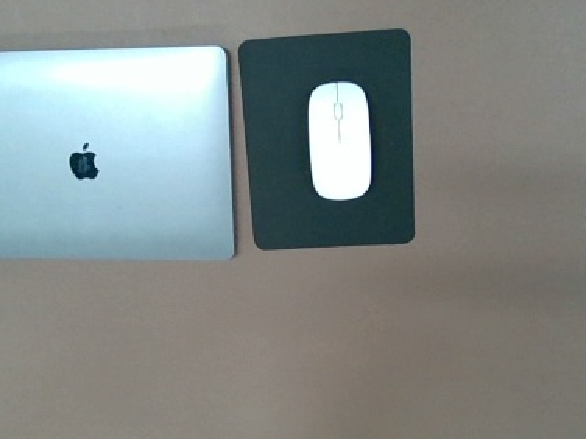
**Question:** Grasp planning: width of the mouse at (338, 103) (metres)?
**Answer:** around 0.058 m

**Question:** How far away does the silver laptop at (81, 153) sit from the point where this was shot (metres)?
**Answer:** around 0.611 m

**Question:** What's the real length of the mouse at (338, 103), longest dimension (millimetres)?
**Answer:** around 113 mm

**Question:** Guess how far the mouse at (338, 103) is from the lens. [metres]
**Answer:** around 0.569 m

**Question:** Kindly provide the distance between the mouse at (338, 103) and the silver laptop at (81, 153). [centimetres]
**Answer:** around 26.4 cm

